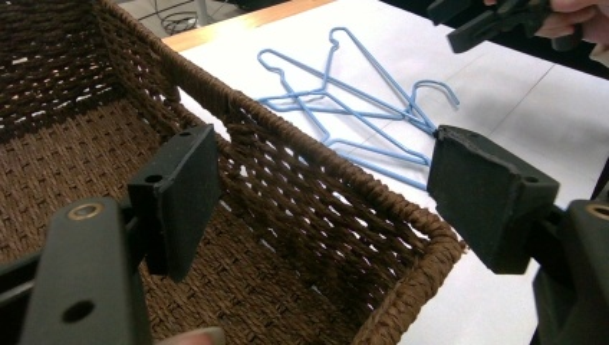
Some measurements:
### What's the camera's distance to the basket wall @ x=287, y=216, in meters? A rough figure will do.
about 0.20 m

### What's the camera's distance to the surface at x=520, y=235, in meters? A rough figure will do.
about 0.08 m

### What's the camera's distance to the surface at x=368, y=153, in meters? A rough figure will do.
about 0.33 m

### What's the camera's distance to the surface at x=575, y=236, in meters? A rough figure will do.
about 0.06 m

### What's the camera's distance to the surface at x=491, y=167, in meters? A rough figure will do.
about 0.08 m

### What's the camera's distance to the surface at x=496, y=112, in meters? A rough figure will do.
about 0.39 m

